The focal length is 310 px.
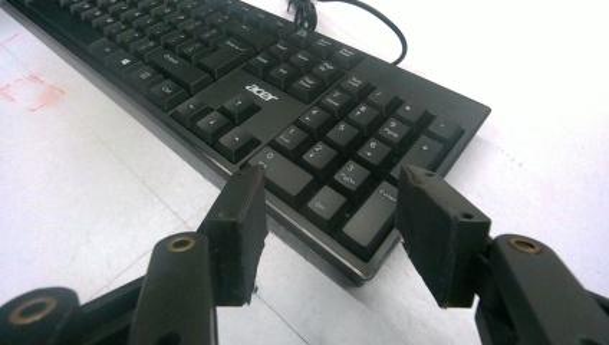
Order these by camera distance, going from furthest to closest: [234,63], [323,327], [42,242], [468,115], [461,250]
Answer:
[234,63] → [468,115] → [42,242] → [323,327] → [461,250]

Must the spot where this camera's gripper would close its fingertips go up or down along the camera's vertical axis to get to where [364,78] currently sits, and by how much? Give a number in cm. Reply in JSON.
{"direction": "up", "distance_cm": 6.5}

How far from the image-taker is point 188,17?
240mm

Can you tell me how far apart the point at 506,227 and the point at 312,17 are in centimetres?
19.9

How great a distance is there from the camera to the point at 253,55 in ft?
0.698

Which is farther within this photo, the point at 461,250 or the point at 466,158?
the point at 466,158

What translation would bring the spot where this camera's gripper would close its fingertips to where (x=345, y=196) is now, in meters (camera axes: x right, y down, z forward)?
(0.010, 0.005, 0.033)

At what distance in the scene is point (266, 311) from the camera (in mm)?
128

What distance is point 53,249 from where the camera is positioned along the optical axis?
145mm

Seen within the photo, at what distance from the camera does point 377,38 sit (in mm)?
263

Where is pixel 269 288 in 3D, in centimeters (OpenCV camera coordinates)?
(-1.5, 5.0, 13.3)

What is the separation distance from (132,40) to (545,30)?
1.114ft

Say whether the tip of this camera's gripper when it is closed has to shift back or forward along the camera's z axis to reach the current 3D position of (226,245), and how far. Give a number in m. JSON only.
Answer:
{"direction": "back", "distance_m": 0.040}

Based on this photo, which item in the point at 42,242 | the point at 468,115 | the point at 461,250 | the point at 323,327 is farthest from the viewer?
the point at 468,115

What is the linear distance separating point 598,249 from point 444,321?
0.287ft

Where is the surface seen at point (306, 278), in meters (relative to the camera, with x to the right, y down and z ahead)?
(0.001, 0.046, 0.135)

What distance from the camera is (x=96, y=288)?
13.4cm

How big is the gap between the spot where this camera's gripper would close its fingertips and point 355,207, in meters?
0.036

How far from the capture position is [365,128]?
16.7 centimetres

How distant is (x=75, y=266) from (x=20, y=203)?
55 millimetres

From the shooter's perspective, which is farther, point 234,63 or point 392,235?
point 234,63

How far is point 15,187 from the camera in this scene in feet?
0.548

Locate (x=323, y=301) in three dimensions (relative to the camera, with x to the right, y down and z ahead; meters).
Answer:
(0.008, 0.054, 0.129)

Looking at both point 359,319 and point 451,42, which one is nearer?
point 359,319

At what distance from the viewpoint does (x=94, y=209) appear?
0.158 meters

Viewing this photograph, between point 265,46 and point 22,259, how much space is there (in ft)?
0.590

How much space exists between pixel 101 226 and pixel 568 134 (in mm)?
272
